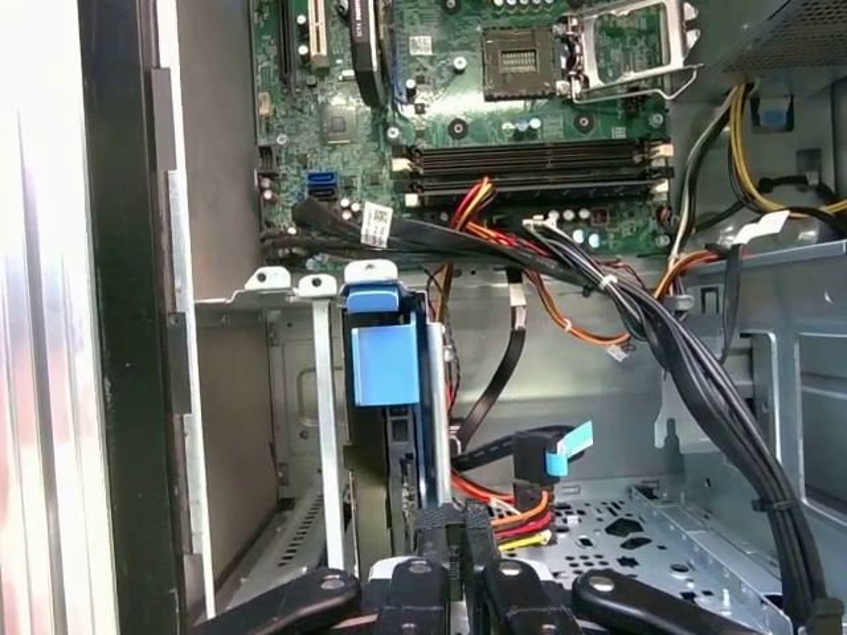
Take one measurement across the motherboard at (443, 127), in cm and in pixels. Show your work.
Actual span ≈ 24.5 cm
Endpoints: (257, 127), (667, 127)
Span in pixels = 667 − 257 = 410 px
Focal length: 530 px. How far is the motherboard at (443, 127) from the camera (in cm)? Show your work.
Distance from the camera = focal length × actual span ÷ span in pixels = 530 × 24.5 ÷ 410 = 31.7 cm
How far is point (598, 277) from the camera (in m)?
0.25
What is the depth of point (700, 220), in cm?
32.1
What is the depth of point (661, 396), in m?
0.27
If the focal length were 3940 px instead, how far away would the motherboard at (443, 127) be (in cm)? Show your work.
Distance from the camera = focal length × actual span ÷ span in pixels = 3940 × 24.5 ÷ 410 = 235.4 cm
